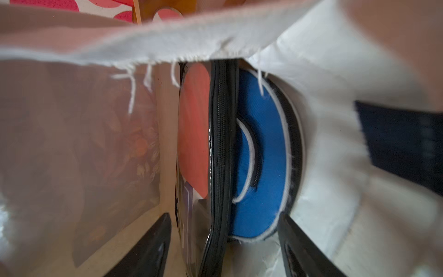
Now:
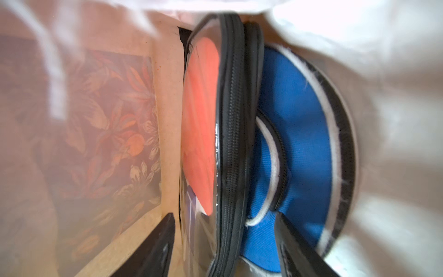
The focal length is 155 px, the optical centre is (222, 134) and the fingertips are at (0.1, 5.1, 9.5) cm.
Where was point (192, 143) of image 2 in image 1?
[188, 143]
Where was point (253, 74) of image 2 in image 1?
[233, 88]
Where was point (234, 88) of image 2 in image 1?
[220, 97]
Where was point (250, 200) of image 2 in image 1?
[233, 180]
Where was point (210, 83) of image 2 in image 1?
[202, 96]
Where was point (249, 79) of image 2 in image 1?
[230, 92]
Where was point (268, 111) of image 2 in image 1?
[245, 115]
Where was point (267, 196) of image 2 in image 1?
[247, 174]
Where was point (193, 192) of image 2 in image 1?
[190, 185]
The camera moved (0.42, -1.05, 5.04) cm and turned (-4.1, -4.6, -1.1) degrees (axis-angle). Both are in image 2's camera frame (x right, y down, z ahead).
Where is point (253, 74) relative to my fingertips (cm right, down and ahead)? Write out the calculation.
Match in image 1: (233, 88)
Lens distortion: small
Corrected for the turn = (233, 88) rotated by (4.1, 4.6, 1.1) degrees = (247, 75)
Parallax in x = 247 - 253 = -6 px, too small to triangulate
Depth ≈ 9.8 cm
Right of the camera ≈ 2.0 cm
Down from the camera ≈ -3.5 cm
From the fingertips = (right, down, depth) - fingertips = (2.0, -3.5, 9.8) - (0.1, 5.1, 9.5) = (1.9, -8.6, 0.3) cm
Between the fingers? no
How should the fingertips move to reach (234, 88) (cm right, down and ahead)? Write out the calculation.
Match in image 1: (220, 97)
Lens distortion: small
Corrected for the turn = (220, 97) rotated by (4.1, 4.6, 1.1) degrees = (233, 85)
Parallax in y = 85 - 88 = -3 px, too small to triangulate
Depth ≈ 9.5 cm
Right of the camera ≈ 0.7 cm
Down from the camera ≈ -2.6 cm
From the fingertips = (right, down, depth) - fingertips = (0.7, -2.6, 9.5) - (0.1, 5.1, 9.5) = (0.6, -7.7, 0.0) cm
Between the fingers? no
